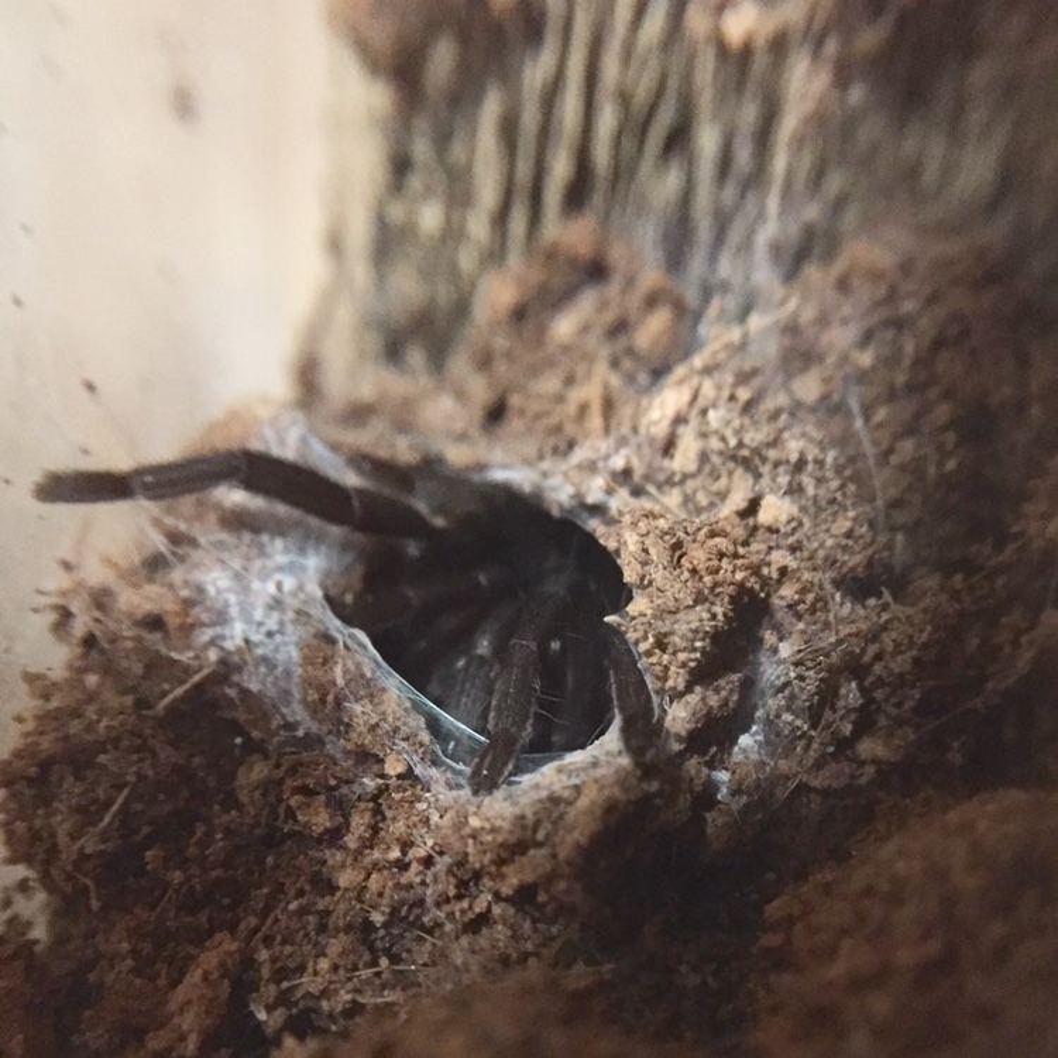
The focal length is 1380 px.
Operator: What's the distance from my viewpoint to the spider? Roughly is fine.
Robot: 16 cm.
